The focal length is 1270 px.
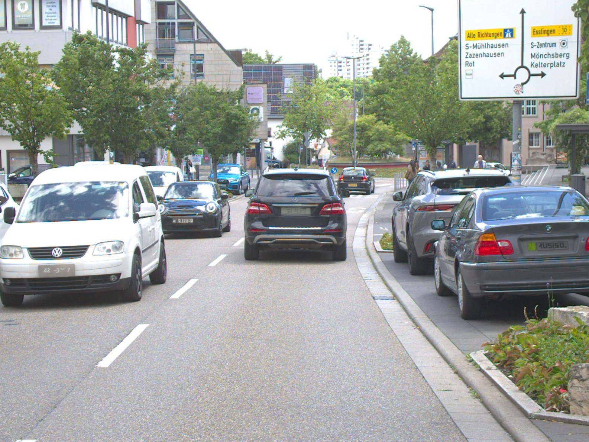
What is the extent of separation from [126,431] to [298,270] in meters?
13.4

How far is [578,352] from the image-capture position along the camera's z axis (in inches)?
383

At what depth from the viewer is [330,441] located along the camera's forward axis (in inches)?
310

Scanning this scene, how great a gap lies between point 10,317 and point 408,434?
26.7 ft

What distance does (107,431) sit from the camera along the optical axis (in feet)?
26.5

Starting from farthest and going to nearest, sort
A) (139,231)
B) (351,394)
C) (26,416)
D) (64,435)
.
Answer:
1. (139,231)
2. (351,394)
3. (26,416)
4. (64,435)

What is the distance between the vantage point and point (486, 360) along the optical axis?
10.9 m

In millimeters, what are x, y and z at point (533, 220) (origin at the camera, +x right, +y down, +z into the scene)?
(2488, -9, 13275)

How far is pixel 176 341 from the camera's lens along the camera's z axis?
1230 centimetres

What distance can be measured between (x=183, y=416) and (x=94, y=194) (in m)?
10.9

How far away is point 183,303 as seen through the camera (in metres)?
15.9

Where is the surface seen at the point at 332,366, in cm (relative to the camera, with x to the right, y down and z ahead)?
(31, 121, 1070)

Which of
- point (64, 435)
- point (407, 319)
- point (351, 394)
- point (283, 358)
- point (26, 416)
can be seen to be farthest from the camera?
point (407, 319)

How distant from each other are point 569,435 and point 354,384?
2.39m

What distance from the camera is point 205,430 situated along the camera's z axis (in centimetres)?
816

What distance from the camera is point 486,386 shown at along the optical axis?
32.1 feet

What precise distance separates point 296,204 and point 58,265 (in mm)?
7488

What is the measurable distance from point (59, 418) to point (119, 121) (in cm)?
2906

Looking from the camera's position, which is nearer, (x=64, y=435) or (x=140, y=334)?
(x=64, y=435)

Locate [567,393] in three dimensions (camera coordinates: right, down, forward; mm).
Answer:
(1849, 1159, 8629)

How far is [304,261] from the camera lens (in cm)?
2367

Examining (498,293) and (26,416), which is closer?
(26,416)

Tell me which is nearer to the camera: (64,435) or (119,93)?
(64,435)
